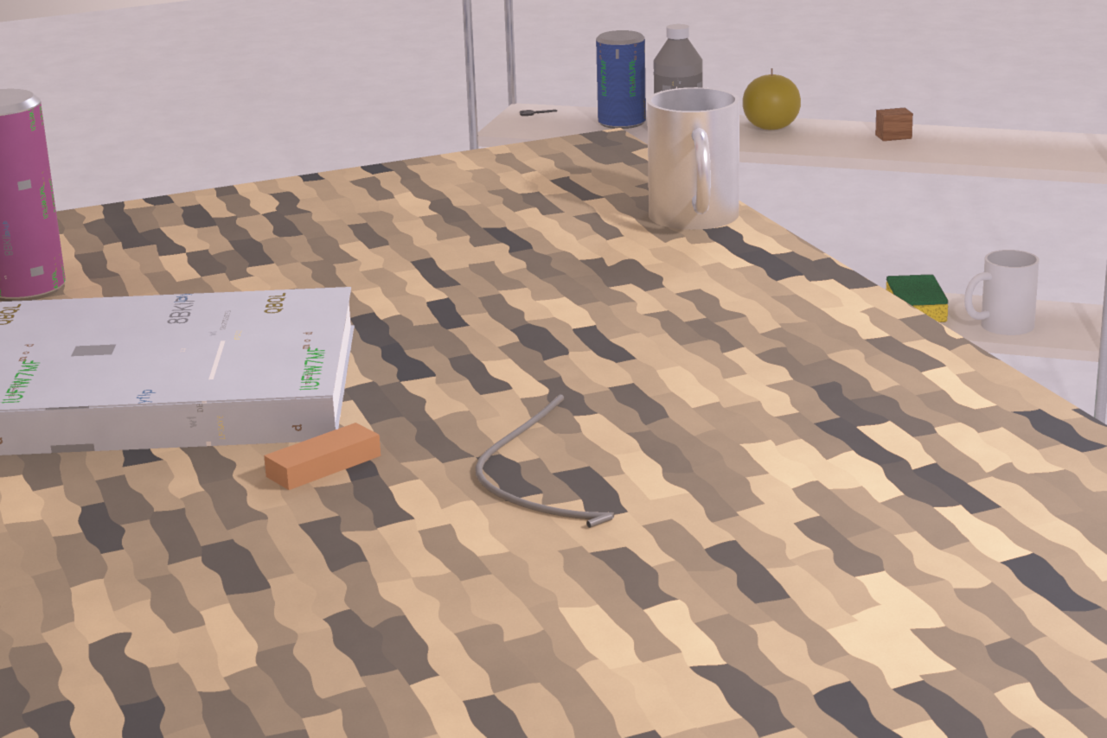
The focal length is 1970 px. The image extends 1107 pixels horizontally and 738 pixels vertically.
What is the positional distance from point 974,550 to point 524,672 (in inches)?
9.41

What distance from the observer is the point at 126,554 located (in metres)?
0.98

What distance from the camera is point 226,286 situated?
4.354ft

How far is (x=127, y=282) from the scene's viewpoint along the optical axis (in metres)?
1.34

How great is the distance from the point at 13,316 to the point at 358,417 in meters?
0.25

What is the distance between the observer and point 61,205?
4.03m

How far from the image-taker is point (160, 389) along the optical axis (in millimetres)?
1102

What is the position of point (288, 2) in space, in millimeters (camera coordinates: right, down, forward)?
(-770, -1066, 5710)

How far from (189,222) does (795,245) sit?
1.464ft

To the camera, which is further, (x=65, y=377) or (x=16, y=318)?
(x=16, y=318)

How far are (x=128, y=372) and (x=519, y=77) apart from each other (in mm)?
3793

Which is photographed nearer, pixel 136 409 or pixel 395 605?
pixel 395 605

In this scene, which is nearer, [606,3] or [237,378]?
[237,378]

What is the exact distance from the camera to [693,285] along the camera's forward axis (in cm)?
130.0

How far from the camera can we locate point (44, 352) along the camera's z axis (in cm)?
115.8

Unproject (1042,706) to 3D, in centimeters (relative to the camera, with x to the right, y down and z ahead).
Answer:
(20.6, 14.3, 83.0)

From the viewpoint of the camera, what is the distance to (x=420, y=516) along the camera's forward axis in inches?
39.71

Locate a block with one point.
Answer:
[322, 455]
